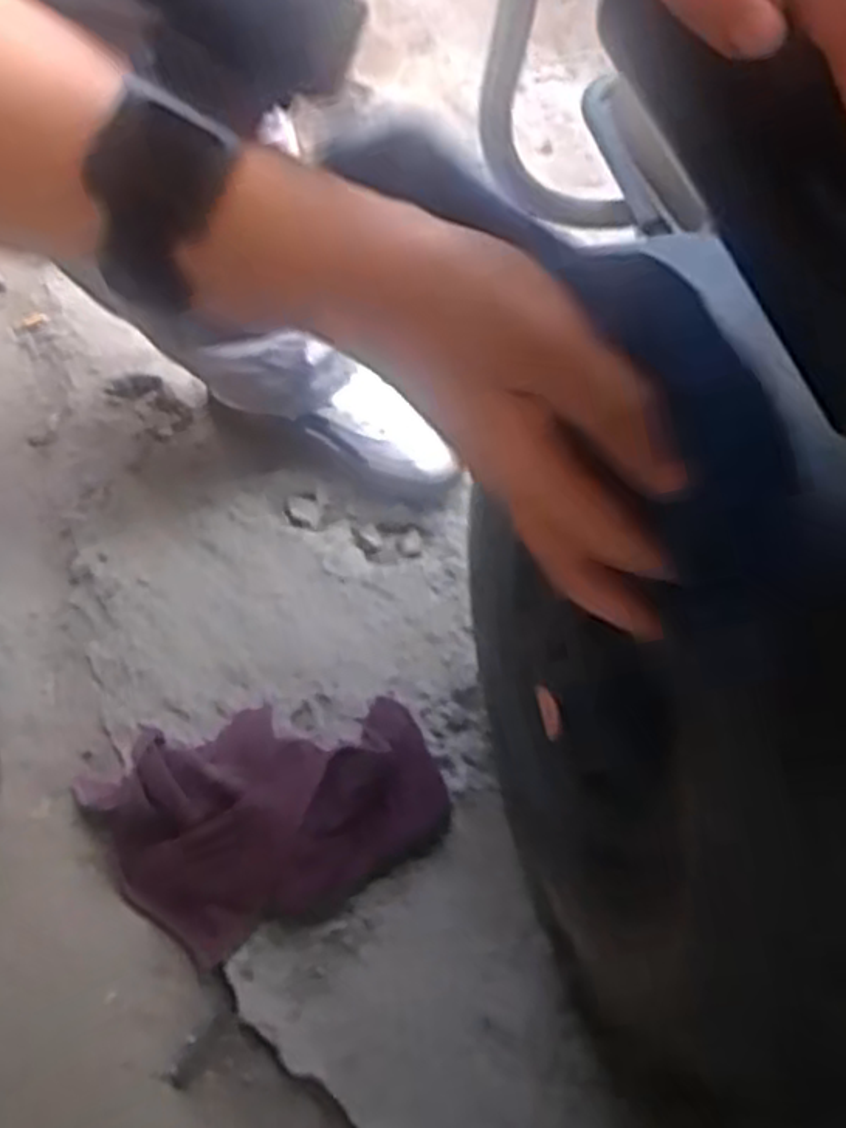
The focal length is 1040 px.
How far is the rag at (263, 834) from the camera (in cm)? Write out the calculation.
Edges: (116, 880), (424, 735)
Real span ≈ 24.8 cm
Span in the image = √((424 - 116)² + (880 - 735)²) = 340 px
Depth = focal length × real span / span in the image = 1040 × 24.8 / 340 = 75.9 cm
